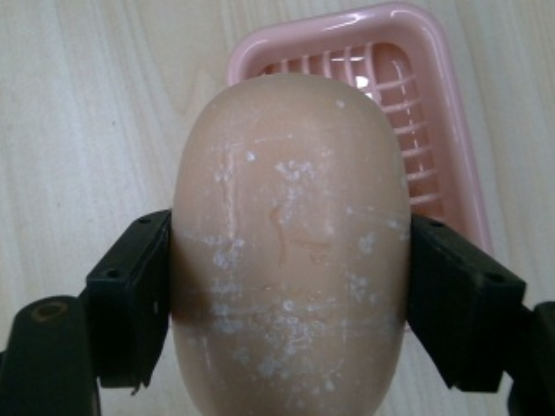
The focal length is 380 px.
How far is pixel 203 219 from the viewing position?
0.232ft

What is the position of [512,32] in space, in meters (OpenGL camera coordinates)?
(0.105, 0.079, -0.177)

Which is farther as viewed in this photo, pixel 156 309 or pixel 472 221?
pixel 472 221

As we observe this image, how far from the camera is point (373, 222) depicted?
0.071 metres

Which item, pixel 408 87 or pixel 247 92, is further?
pixel 408 87

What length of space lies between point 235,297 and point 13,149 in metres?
0.155

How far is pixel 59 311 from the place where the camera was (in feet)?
0.198

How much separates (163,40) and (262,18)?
0.046 m

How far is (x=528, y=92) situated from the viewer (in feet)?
0.581

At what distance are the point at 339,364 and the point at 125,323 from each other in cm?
3.9

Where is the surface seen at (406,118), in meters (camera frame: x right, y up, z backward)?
(0.050, 0.035, -0.152)

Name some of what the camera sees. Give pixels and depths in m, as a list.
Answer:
- pink slatted soap dish (392, 104): 0.152 m

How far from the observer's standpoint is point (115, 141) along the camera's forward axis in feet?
0.547

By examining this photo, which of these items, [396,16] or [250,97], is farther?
[396,16]

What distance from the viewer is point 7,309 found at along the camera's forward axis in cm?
16.2

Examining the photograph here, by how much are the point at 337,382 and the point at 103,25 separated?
177 millimetres

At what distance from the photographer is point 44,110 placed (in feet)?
0.541

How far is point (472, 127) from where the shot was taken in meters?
0.175
